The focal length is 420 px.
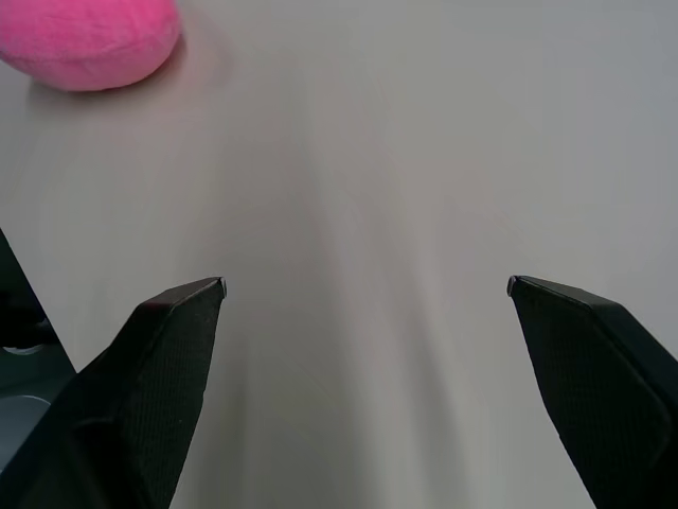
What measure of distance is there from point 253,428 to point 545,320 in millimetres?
112

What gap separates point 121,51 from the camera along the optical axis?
20.1 cm

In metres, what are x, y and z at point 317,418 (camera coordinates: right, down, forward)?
(-0.007, 0.062, 0.157)

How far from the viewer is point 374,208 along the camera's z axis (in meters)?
0.197

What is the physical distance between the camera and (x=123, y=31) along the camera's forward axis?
0.199m

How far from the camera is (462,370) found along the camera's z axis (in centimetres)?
16.0

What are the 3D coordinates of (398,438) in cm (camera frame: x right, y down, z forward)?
(2.3, 6.7, 15.3)

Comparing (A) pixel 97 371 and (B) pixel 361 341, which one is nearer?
(A) pixel 97 371

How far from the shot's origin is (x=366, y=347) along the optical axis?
169 millimetres

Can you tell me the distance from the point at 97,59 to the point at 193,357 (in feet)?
0.614

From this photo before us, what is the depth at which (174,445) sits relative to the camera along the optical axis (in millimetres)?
69

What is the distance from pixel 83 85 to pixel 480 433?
0.791ft

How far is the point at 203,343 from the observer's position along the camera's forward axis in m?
0.088

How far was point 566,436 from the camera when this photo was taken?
78 mm

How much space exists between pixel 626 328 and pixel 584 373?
11 millimetres

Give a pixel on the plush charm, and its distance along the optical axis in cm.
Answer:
(90, 44), 19.6 cm

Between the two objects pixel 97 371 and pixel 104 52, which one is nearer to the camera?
pixel 97 371
